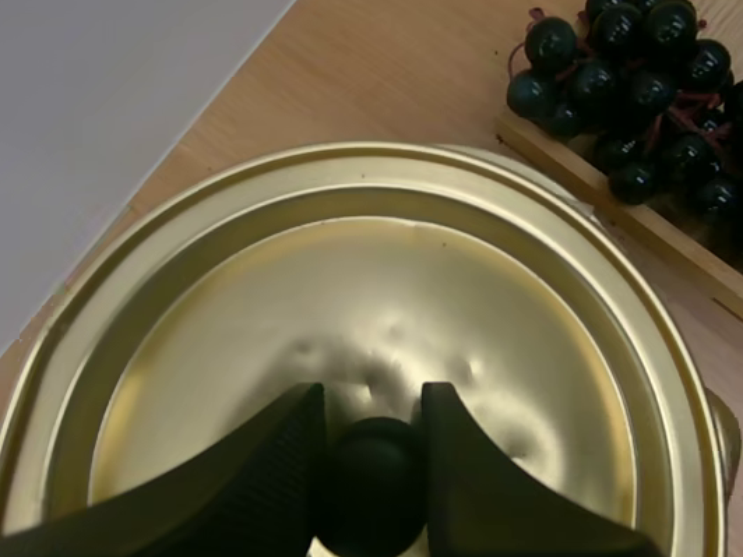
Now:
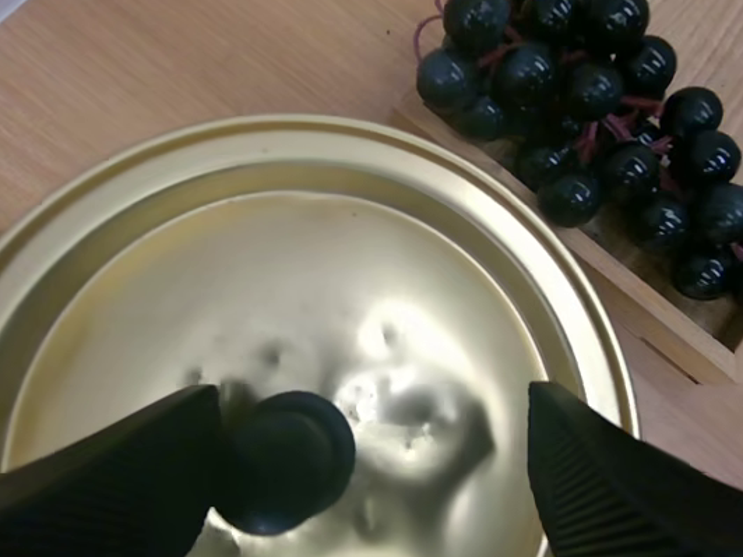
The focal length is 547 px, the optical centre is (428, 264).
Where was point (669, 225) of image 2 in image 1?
[722, 199]
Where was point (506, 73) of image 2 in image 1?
[576, 85]
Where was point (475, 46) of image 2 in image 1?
[548, 68]
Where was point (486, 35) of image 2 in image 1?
[557, 59]
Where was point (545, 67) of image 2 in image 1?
[607, 78]
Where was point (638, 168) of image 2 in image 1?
[692, 153]
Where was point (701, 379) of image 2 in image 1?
out of view
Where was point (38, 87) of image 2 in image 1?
[253, 121]
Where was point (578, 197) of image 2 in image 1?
[640, 180]
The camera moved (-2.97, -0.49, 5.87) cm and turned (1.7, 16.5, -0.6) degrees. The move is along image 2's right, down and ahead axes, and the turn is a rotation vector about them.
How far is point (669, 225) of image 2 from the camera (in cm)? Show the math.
In image 1: (722, 199)
Lens distortion: small
Corrected for the turn = (722, 199) rotated by (-1.7, -16.5, 0.6) degrees = (542, 223)
Shift in x = 542 − 669 = -127 px
Pixels from centre = 542 − 428 = 114 px
Depth = (focal length × move right − pixels from centre × move ahead) / shift = (547 × (-2.97) − 114 × 5.87) / (-127) = (-1624.59 − 669.18) / (-127) = -2293.77 / (-127) = 18.1 cm
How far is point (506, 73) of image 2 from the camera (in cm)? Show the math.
In image 1: (576, 85)
Lens distortion: small
Corrected for the turn = (576, 85) rotated by (-1.7, -16.5, 0.6) degrees = (416, 109)
Shift in x = 416 − 506 = -90 px
Pixels from centre = 416 − 428 = -12 px
Depth = (focal length × move right − pixels from centre × move ahead) / shift = (547 × (-2.97) − (-12) × 5.87) / (-90) = (-1624.59 − (-70.44)) / (-90) = -1554.15 / (-90) = 17.3 cm
